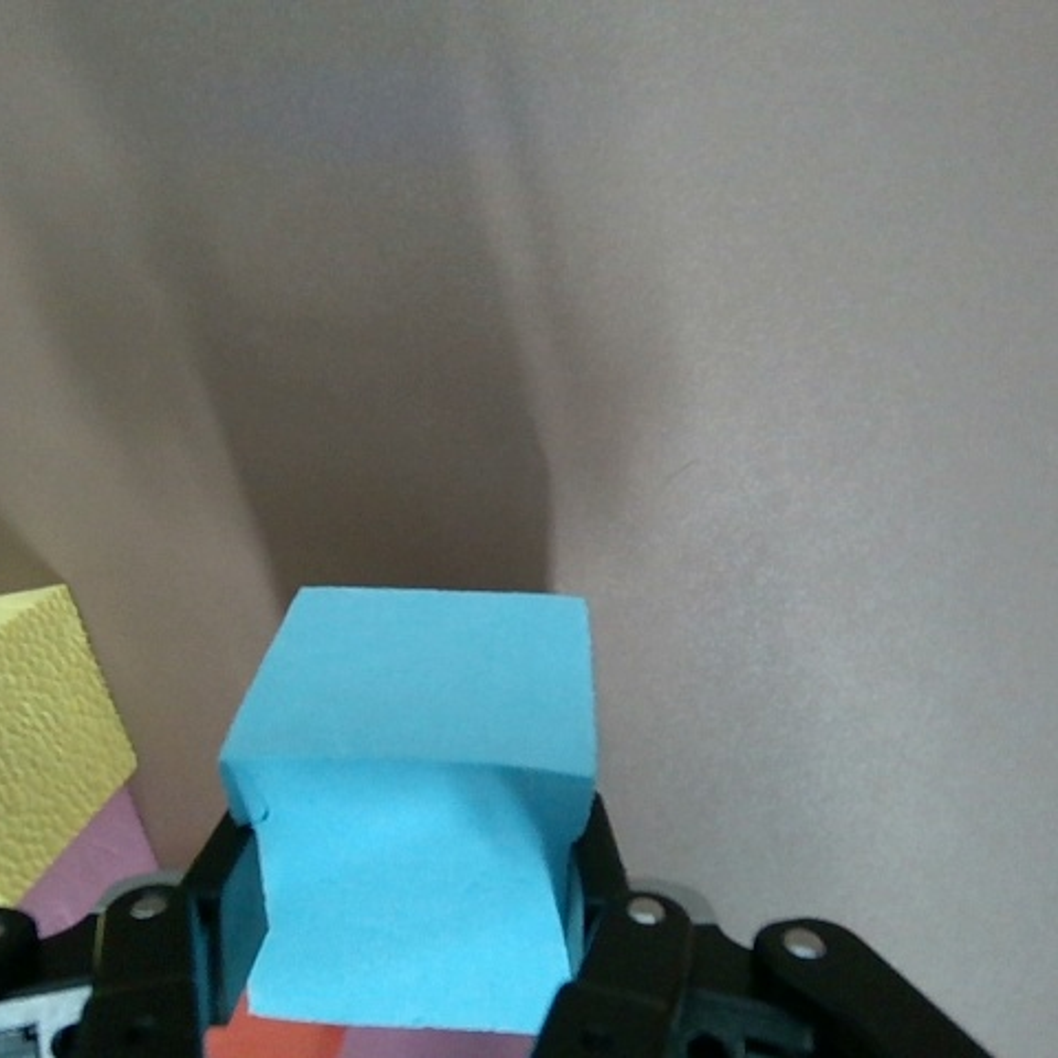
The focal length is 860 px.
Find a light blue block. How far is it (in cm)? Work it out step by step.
Location: (411, 748)
Edge pixels: (230, 802), (587, 815)
Apparent size = √((587 − 230)² + (815 − 802)²) = 357 px
Actual size ≈ 5.6 cm
Depth = focal length × actual size / apparent size = 860 × 5.6 / 357 = 13.5 cm
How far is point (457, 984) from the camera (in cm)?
14.6
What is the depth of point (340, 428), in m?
0.208
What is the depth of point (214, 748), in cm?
24.6
